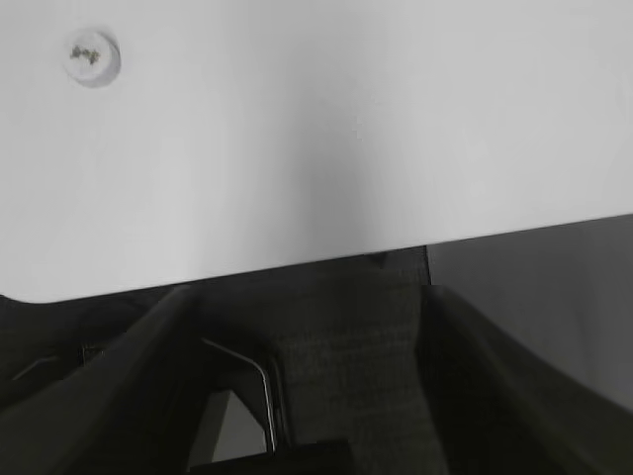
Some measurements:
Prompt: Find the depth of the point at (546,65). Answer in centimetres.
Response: Looking through the camera, the point at (546,65) is about 29.8 centimetres away.

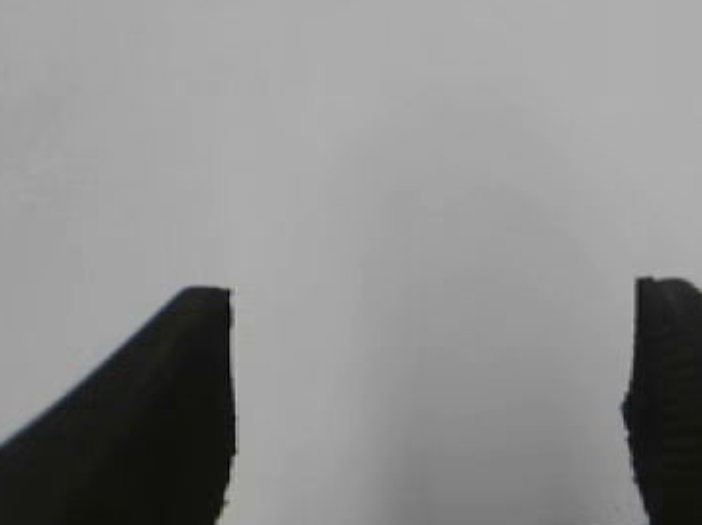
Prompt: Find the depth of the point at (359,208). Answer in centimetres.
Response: Looking through the camera, the point at (359,208) is about 41.1 centimetres away.

